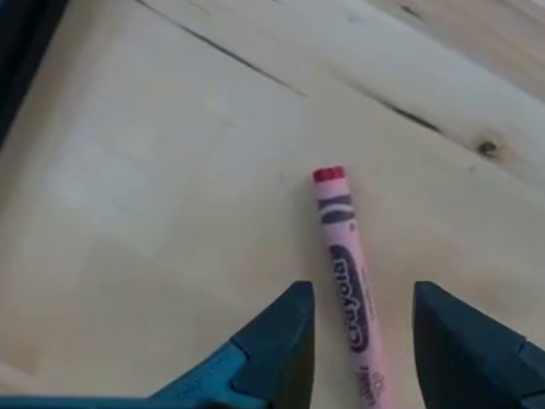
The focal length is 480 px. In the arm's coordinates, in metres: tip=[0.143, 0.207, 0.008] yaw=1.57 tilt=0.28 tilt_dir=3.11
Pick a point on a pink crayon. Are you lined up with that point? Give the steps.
Pink crayon: pixel (332, 191)
Where the gripper would land: (364, 294)
Gap right in the picture ≈ -0.007 m
Gap up in the picture ≈ 0.026 m
Picture right, in the arm's axes = (cos(yaw), sin(yaw)) = (cos(1.57), sin(1.57)) = (0.001, 1.000)
Picture up, in the arm's axes = (-sin(yaw), cos(yaw)) = (-1.000, 0.001)
Move = gap right · picture right + gap up · picture up = -0.007 · (0.001, 1.000) + 0.026 · (-1.000, 0.001) = (-0.026, -0.007) m
Goal = tip + move = (0.143, 0.207) + (-0.026, -0.007) = (0.117, 0.200) m
Distance to move = √((-0.026)² + (-0.007)²) = 0.027 m
Lined up (within 0.02 m)? 0.027 ≥ 0.02, so no
